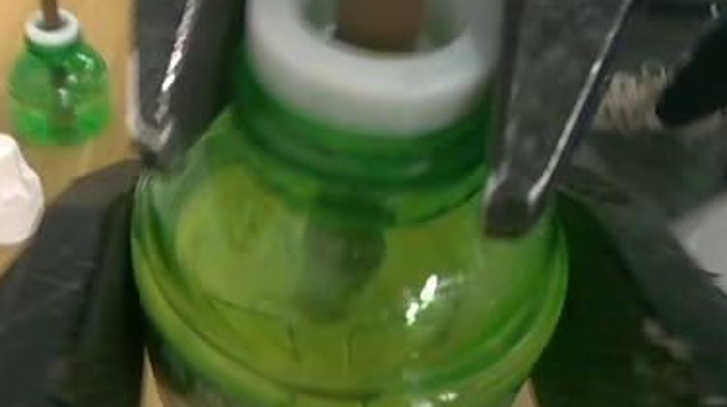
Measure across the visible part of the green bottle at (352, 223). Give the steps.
Real size ~ 3.1 cm
Edges: (136, 279), (481, 190)
Size in pixels = sqrt((481 - 136)**2 + (279 - 190)**2) = 356 px
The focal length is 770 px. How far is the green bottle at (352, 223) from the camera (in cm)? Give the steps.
Distance = focal length * real size / size in pixels = 770 * 3.1 / 356 = 6.7 cm
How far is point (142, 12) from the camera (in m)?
0.068
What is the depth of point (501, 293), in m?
0.067
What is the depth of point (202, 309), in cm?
6.7
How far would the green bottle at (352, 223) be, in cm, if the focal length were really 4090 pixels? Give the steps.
Distance = focal length * real size / size in pixels = 4090 * 3.1 / 356 = 35.6 cm
